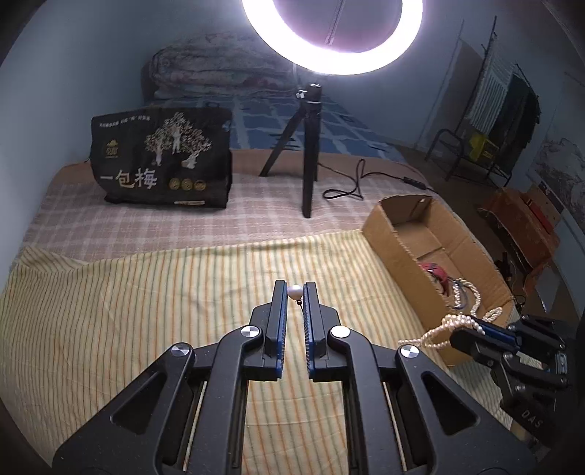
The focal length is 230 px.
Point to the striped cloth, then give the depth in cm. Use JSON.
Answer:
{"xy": [147, 311], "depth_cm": 19.3}

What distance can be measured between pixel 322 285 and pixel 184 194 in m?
0.227

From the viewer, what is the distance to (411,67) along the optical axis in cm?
128.3

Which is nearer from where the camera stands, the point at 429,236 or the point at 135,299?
the point at 135,299

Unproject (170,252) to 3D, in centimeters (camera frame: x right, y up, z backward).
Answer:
(-15.2, -2.8, -25.0)

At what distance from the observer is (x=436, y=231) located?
1.203 feet

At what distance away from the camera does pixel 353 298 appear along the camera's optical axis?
26.0 centimetres

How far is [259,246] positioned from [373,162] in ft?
1.424

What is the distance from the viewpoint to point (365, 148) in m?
0.672

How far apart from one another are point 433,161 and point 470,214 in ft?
2.357

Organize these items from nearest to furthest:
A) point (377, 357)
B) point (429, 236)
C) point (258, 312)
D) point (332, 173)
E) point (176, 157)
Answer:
point (377, 357), point (258, 312), point (176, 157), point (429, 236), point (332, 173)

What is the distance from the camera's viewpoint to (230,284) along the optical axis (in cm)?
24.3

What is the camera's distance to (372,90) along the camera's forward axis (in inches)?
56.50

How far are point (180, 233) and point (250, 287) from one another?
0.405ft

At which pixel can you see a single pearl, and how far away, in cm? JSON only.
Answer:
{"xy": [295, 292], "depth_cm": 12.1}

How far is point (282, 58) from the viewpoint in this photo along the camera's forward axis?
0.770 meters

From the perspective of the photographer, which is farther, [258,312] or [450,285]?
[450,285]

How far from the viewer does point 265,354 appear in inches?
2.79

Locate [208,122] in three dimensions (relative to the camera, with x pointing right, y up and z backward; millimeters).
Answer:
(-109, 140, -253)
